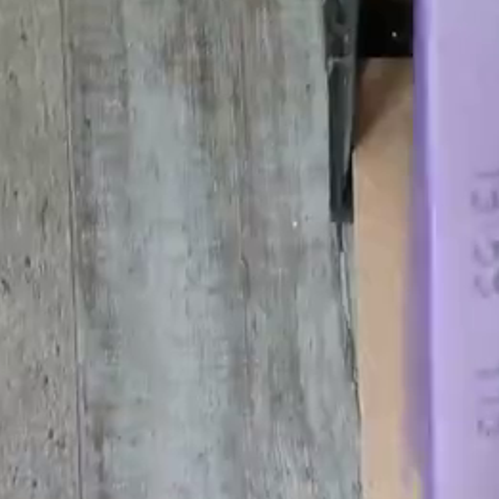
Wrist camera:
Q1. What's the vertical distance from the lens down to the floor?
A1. The camera is at 374 millimeters.

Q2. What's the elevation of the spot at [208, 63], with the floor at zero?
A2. It's 0 millimeters up.

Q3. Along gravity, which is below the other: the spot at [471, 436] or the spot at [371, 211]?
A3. It's the spot at [371, 211].

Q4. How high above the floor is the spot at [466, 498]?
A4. Its height is 271 millimeters.

